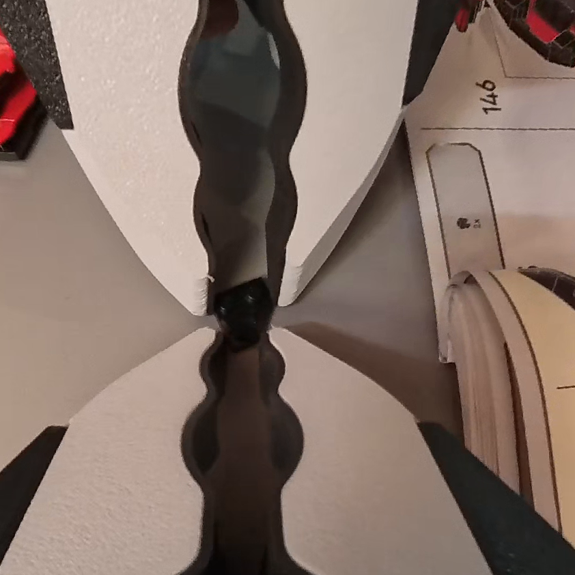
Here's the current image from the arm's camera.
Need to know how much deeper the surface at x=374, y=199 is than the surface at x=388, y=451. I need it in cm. 8.3
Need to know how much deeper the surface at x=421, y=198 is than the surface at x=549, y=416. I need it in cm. 5.1
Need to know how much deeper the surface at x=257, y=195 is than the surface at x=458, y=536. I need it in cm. 9.4
